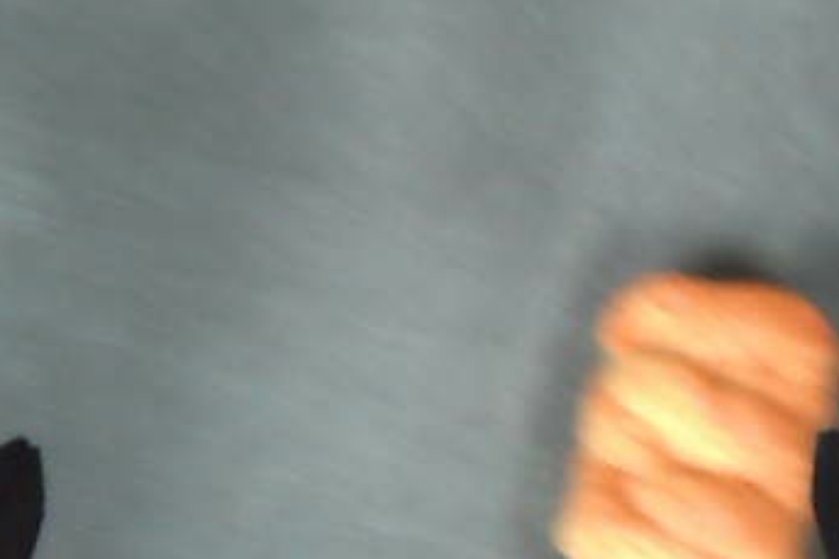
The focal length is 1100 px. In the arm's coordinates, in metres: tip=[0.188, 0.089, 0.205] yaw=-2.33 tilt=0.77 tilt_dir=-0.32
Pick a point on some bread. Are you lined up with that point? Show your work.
Bread: at (696, 501)
Going straight down, the gripper lands at: (665, 519)
Gap right in the image ~ 0.006 m
Gap up in the image ~ 0.003 m
Image right, in the arm's axes = (cos(yaw), sin(yaw)) = (cos(-2.33), sin(-2.33)) = (-0.688, -0.725)
Image up, in the arm's axes = (-sin(yaw), cos(yaw)) = (0.725, -0.688)
Move = gap right * image right + gap up * image up = 0.006 * (-0.688, -0.725) + 0.003 * (0.725, -0.688) = (-0.002, -0.006) m
Goal = tip + move = (0.188, 0.089) + (-0.002, -0.006) = (0.186, 0.083) m
Length of the move = sqrt((-0.002)**2 + (-0.006)**2) = 0.006 m
Lined up (within 0.02 m)? 0.006 < 0.02, so yes
